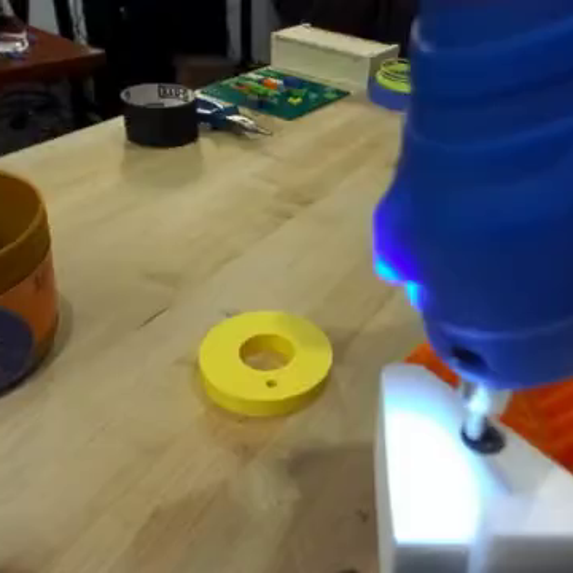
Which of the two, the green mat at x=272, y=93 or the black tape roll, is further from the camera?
The green mat
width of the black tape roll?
0.081 meters
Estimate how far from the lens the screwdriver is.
0.091 meters
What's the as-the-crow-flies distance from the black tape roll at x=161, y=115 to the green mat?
0.244 meters
